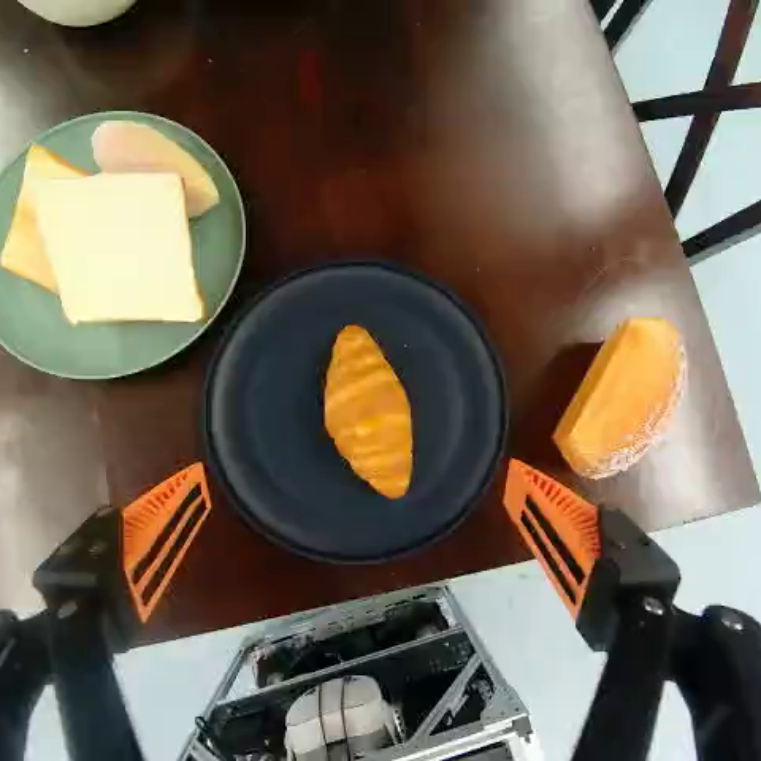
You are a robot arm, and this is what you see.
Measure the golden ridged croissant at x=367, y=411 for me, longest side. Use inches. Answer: 4.8
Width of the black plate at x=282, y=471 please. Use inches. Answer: 10.0
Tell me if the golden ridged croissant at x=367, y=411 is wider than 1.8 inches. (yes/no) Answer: yes
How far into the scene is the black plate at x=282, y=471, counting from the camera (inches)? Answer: 12.8
